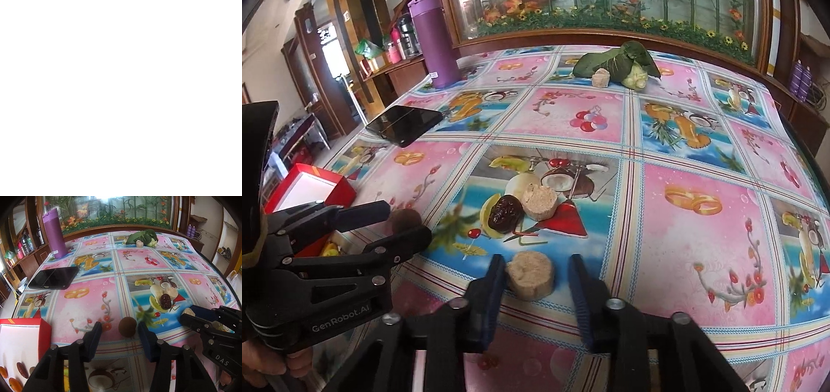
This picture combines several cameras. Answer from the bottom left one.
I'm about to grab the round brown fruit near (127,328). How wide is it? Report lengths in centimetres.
2.3 centimetres
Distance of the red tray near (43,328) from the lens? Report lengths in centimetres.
9.9 centimetres, roughly.
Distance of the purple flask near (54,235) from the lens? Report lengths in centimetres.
About 21.9 centimetres.
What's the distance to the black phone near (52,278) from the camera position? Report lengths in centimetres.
Maybe 18.9 centimetres.
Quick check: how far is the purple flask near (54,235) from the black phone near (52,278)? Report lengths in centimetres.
I'd say 19.8 centimetres.
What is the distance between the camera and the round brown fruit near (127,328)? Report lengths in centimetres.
Depth: 11.6 centimetres.
